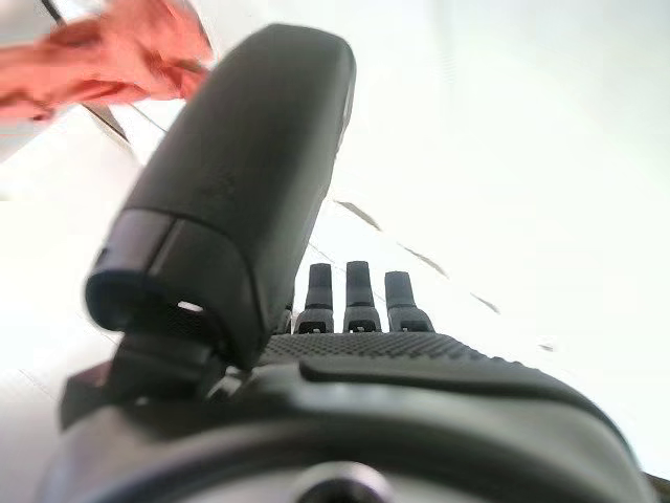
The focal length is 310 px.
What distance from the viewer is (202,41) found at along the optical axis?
15.74 inches

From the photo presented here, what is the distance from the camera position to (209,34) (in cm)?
40.8

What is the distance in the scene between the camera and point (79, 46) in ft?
1.138

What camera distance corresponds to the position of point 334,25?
0.312 m

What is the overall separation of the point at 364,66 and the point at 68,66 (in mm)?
324

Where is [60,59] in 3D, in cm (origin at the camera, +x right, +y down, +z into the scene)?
(-27.2, -20.7, 34.4)

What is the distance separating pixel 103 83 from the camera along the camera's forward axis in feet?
1.244

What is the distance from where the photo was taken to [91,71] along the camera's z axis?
0.364m

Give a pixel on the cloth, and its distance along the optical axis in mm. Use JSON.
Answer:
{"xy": [93, 51], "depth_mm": 353}

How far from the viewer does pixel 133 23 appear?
362mm

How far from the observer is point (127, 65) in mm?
375

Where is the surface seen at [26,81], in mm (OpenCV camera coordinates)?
(-309, -184, 344)
